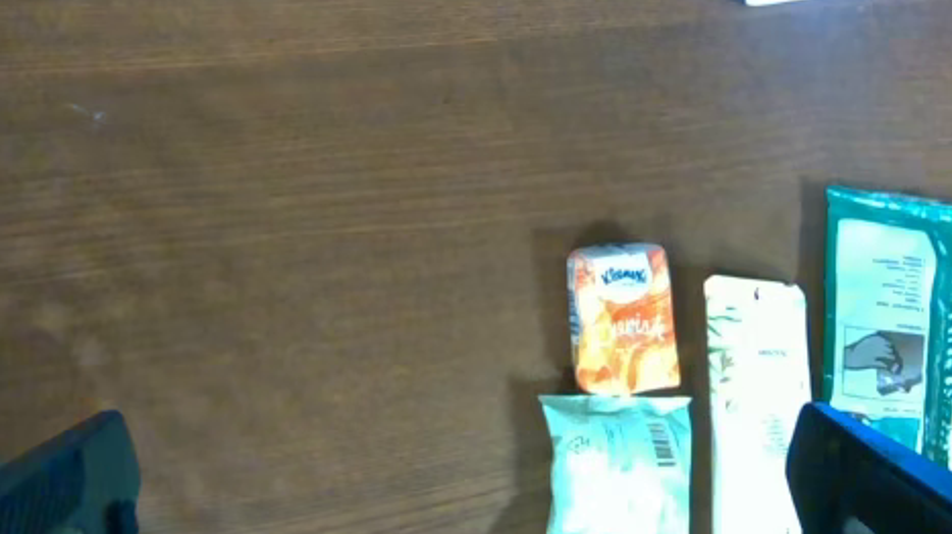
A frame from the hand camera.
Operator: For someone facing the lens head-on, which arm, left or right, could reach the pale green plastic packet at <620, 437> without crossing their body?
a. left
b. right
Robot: a
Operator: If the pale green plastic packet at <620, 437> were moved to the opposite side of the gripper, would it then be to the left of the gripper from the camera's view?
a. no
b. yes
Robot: b
